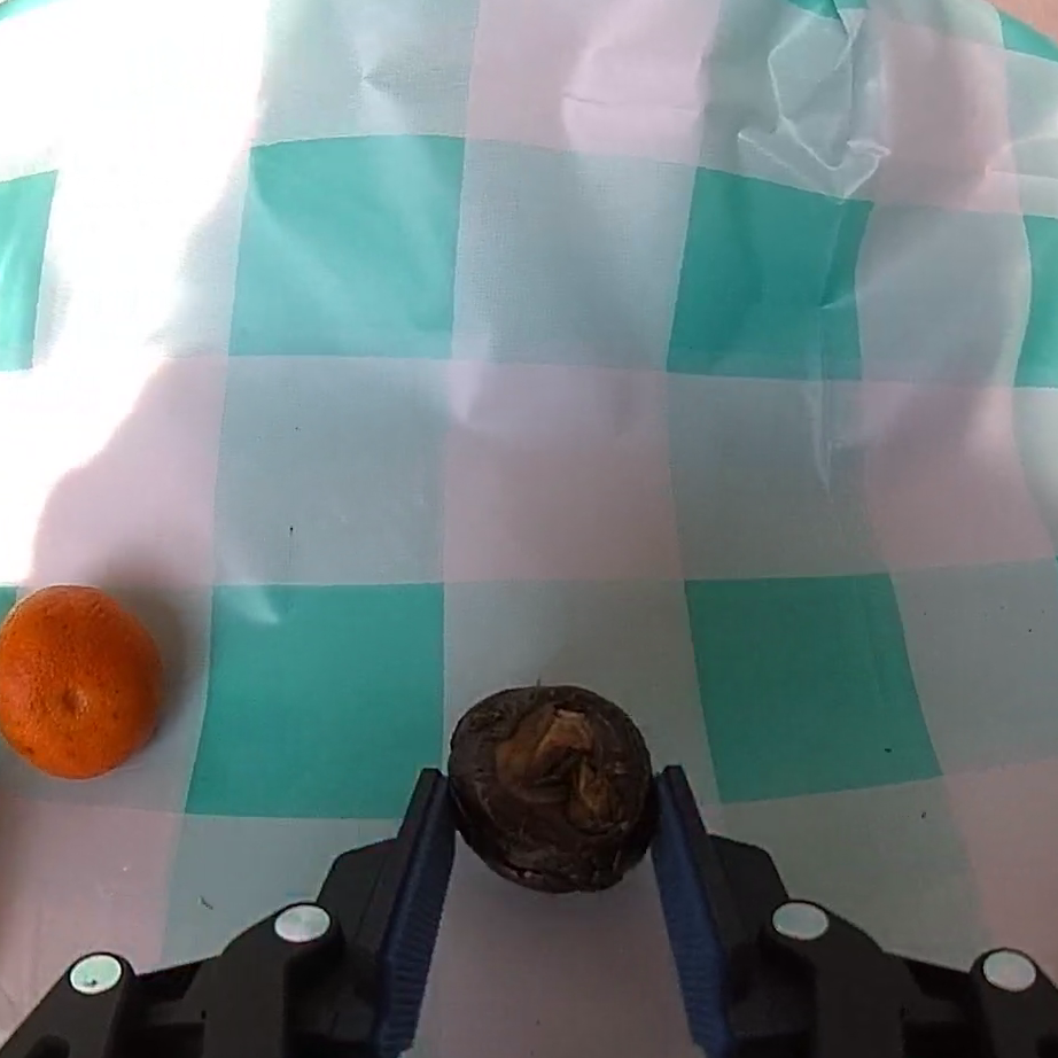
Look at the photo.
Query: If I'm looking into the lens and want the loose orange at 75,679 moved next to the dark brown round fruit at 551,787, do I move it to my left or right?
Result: left
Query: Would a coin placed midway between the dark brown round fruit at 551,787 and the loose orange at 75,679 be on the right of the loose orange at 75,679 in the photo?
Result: yes
